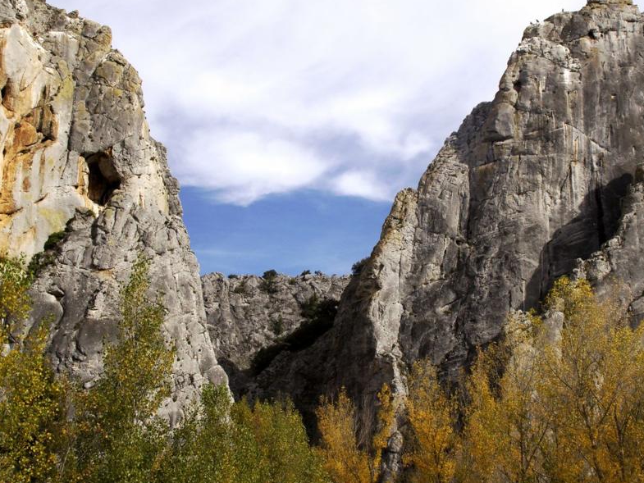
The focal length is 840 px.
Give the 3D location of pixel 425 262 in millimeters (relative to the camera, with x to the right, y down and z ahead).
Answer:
(6707, 1378, 54373)

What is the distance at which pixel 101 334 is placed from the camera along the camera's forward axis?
40349 mm

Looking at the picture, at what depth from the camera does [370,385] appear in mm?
48811

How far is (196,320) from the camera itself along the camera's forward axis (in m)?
47.9

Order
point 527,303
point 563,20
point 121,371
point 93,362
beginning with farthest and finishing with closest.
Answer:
point 563,20 → point 527,303 → point 93,362 → point 121,371

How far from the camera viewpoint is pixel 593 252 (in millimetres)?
48071

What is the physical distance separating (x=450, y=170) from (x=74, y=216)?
82.4 feet

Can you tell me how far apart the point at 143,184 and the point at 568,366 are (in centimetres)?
2909

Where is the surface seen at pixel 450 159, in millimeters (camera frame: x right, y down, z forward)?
(8971, -5717, 58194)

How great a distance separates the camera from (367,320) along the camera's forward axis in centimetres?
5132

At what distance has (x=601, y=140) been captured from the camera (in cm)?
5485

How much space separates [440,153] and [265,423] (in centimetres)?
2550

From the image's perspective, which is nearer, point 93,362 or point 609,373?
point 609,373

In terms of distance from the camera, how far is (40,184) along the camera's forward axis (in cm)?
4618

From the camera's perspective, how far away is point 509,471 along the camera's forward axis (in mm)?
31390

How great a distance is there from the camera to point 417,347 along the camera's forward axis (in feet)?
166

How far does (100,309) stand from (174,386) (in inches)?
211

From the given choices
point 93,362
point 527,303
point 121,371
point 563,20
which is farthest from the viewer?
point 563,20

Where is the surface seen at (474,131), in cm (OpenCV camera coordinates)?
(1084, -781, 5929)

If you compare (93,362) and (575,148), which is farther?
(575,148)

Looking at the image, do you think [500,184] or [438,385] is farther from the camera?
[500,184]

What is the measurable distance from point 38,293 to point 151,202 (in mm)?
10004

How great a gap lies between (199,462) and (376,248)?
33.3m
